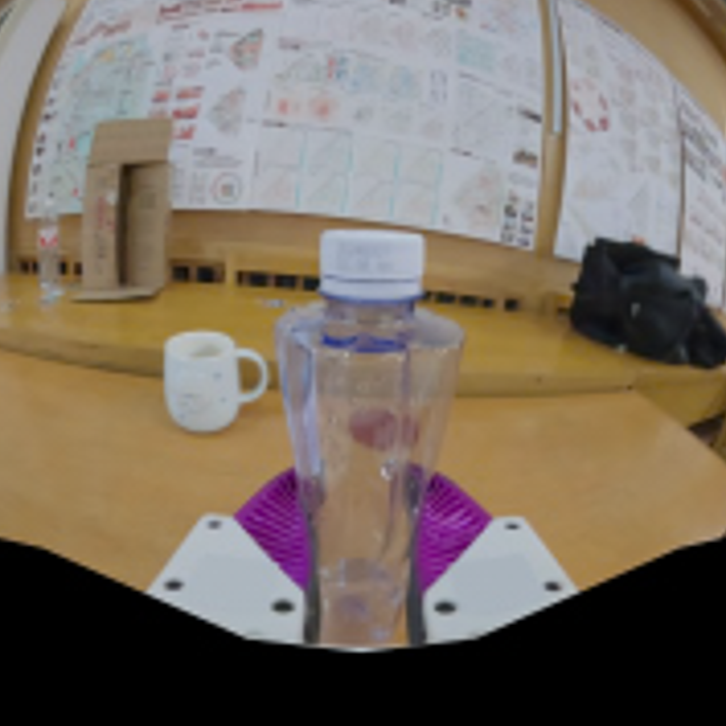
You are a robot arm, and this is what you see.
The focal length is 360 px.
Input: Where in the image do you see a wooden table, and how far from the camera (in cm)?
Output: (67, 445), 29.2 centimeters
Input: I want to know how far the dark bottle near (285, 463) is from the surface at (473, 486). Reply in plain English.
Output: I don't see any dark bottle in this image.
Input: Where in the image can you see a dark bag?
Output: (650, 301)
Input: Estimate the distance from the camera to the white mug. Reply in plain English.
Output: Estimated at 35.7 centimeters.
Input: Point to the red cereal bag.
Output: I can't find the red cereal bag in this picture.
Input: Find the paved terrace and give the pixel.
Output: I can't tell, because I don't see any paved terrace.
